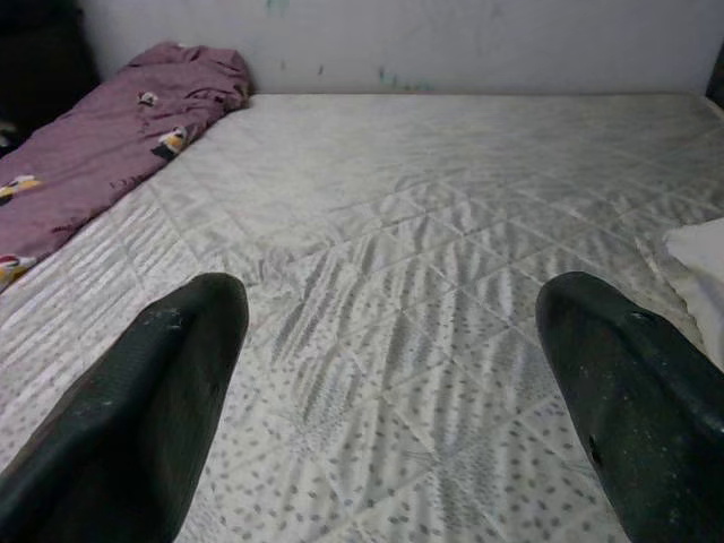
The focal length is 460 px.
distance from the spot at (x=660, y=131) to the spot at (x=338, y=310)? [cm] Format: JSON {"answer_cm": 84}
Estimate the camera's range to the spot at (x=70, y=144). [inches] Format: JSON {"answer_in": 44}
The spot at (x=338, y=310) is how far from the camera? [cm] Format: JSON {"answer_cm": 61}
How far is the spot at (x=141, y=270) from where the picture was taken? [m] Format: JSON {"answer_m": 0.72}
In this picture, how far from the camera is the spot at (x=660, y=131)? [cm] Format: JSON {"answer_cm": 98}
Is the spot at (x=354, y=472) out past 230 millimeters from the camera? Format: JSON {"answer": true}
